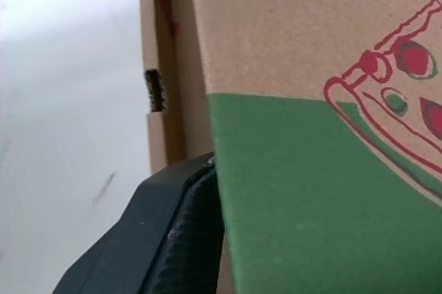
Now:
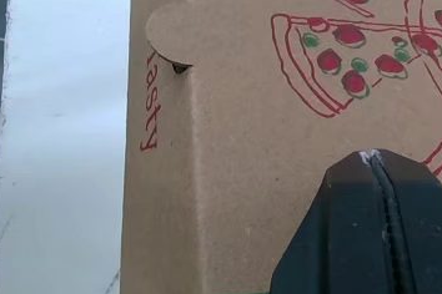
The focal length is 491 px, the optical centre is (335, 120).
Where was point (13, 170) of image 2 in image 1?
[8, 102]
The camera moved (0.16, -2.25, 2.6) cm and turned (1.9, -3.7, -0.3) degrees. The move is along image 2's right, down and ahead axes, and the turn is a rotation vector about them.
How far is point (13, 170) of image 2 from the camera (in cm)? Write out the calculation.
Match in image 1: (8, 102)
Lens distortion: too large to triangulate
Estimated depth ≈ 20.6 cm
